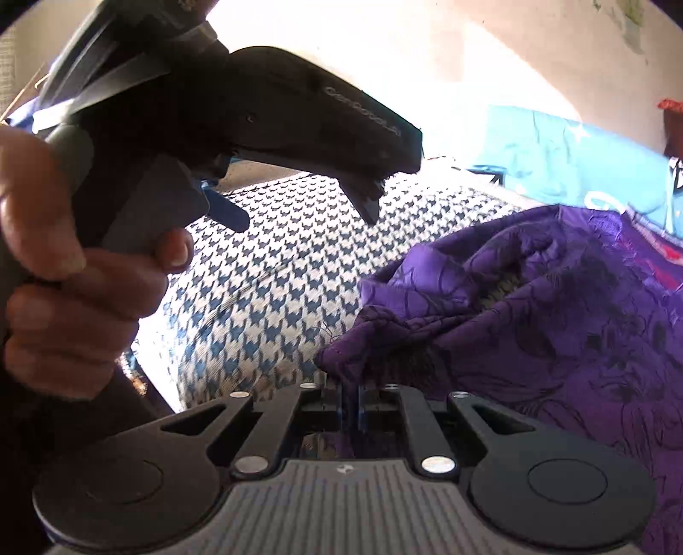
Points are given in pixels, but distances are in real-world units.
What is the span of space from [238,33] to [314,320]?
34.80 inches

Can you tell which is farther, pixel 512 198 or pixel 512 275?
pixel 512 198

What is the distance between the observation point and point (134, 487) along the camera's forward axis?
4.2 centimetres

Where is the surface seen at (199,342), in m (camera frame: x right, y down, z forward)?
(-0.122, 0.039, 0.249)

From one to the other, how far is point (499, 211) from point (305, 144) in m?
0.417

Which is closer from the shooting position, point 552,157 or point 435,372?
point 435,372

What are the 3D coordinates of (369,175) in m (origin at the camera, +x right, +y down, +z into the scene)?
(0.011, -0.050, 0.126)

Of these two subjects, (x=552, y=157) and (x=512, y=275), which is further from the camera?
(x=552, y=157)

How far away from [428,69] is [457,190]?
1.816ft

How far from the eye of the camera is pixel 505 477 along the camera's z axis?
4.8cm

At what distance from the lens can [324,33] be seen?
0.659m

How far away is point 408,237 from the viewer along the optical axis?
0.376 meters

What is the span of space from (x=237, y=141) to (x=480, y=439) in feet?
0.392

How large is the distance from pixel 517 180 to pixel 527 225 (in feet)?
0.653

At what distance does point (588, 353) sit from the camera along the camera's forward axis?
0.201 meters

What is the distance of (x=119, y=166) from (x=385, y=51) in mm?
924

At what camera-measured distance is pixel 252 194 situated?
1.578 ft

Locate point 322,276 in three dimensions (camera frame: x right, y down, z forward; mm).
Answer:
(-20, -19, 308)

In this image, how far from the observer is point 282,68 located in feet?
0.271

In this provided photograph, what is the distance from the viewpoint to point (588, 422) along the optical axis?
0.153m

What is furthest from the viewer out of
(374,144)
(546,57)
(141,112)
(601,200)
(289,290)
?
(546,57)

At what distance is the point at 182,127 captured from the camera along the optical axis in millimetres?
89

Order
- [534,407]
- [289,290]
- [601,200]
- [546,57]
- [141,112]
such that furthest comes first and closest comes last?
[546,57], [601,200], [289,290], [534,407], [141,112]
